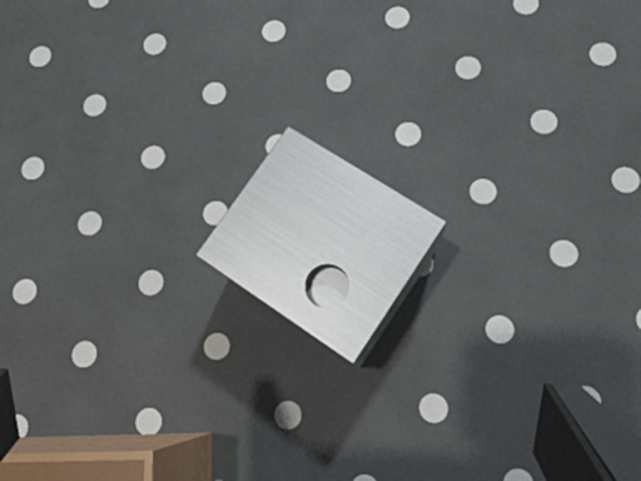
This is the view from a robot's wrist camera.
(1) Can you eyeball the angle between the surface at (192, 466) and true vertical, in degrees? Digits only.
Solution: 0
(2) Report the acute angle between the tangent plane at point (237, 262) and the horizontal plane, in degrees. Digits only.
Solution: 0
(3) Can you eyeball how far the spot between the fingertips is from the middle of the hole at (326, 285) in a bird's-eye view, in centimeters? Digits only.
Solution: 4
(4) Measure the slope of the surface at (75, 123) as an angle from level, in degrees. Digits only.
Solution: 0
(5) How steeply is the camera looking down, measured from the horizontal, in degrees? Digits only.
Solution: 75
